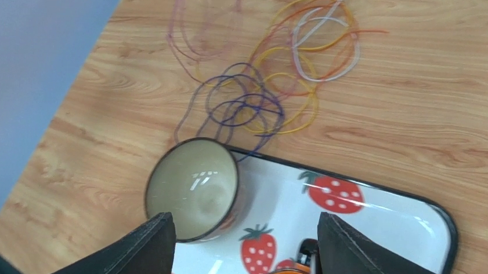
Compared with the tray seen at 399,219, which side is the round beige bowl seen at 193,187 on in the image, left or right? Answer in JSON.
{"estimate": "left"}
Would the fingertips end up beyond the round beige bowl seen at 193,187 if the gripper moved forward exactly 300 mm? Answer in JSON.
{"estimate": true}
